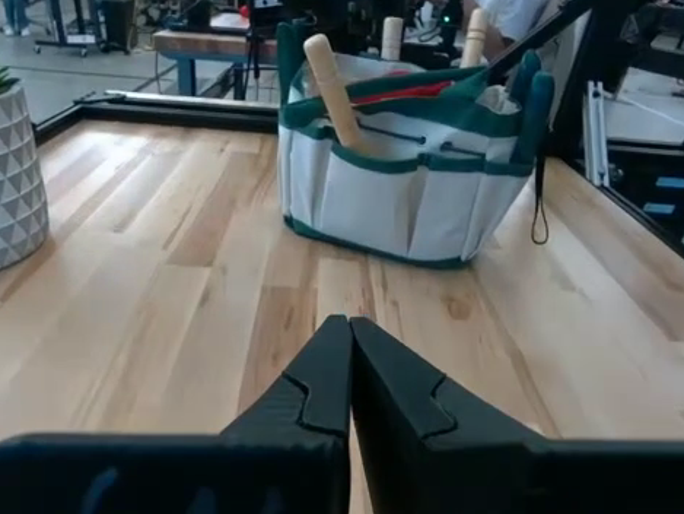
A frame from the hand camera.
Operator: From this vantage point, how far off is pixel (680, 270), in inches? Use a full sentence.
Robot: Along the camera's viewing axis, pixel (680, 270) is 17.4 inches out.
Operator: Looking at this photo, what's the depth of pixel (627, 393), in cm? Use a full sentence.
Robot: Pixel (627, 393) lies at roughly 30.6 centimetres from the camera.
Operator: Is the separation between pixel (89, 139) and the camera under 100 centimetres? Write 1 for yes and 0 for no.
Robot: 1
